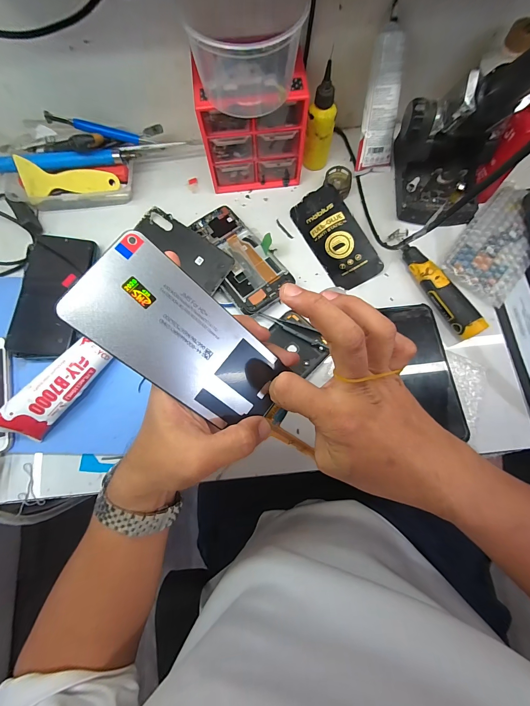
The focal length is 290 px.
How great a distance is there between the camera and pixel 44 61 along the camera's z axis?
36.9 centimetres

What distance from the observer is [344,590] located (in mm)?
265

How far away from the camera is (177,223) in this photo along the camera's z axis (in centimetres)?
39.9

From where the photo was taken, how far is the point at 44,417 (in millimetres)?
315

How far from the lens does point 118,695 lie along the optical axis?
0.229 metres

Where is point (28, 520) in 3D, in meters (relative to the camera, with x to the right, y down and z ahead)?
(-0.289, 0.205, 0.360)

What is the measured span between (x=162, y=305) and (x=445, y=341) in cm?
36.7

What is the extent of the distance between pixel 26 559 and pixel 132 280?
552mm

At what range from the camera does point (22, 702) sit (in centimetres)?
21.7

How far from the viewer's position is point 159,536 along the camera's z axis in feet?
0.884

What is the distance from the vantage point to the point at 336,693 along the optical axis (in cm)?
18.7

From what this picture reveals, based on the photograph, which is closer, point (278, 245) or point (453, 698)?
point (453, 698)

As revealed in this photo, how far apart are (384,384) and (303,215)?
0.971 feet

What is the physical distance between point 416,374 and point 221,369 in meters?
0.238

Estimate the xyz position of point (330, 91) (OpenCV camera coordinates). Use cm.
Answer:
(7.7, -30.9, 34.8)

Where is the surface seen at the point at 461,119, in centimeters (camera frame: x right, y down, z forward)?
(21.3, -25.4, 32.0)

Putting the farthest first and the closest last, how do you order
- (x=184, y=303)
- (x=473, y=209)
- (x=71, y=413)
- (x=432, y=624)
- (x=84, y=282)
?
(x=473, y=209), (x=71, y=413), (x=432, y=624), (x=184, y=303), (x=84, y=282)

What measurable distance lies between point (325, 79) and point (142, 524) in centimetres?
49.4

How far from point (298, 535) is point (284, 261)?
0.353 m

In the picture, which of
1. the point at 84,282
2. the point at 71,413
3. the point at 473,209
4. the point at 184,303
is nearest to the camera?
the point at 84,282

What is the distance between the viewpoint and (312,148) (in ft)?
1.335

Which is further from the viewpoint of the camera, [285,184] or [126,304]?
[285,184]
